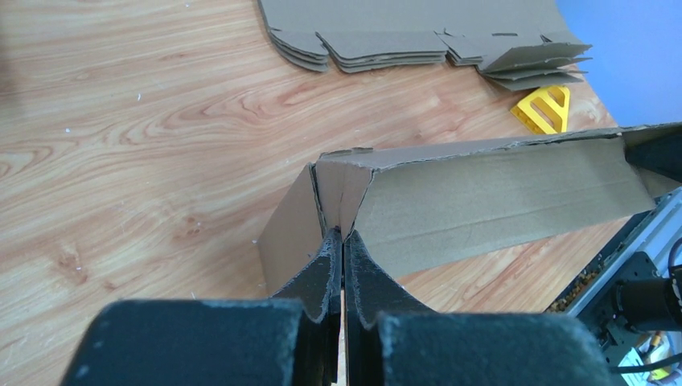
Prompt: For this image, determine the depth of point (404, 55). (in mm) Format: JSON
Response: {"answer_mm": 432}

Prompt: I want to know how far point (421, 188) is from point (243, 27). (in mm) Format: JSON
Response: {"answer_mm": 317}

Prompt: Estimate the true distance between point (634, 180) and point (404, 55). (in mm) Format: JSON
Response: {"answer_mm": 279}

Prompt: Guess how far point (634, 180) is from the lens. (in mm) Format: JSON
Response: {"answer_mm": 259}

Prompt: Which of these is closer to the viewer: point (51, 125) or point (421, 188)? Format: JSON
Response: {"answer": "point (421, 188)"}

